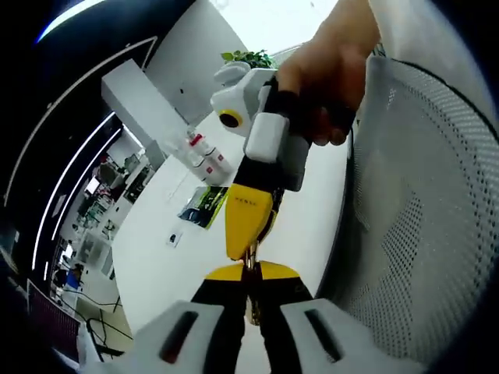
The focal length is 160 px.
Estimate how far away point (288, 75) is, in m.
0.110
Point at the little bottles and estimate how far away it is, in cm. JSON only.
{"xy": [204, 153], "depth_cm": 38.9}
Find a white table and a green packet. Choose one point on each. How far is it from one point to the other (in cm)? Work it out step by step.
White table: pixel (148, 257), depth ≈ 40.1 cm
Green packet: pixel (204, 204), depth ≈ 40.1 cm
Offset in the image plane ≈ 26.7 cm
Depth offset = 40.1 − 40.1 = 0.0 cm
Distance = √(offset in the image plane² + depth offset²) = √(26.7² + 0.0²) = 26.7 cm
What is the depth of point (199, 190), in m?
0.466
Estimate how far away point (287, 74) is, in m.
0.110
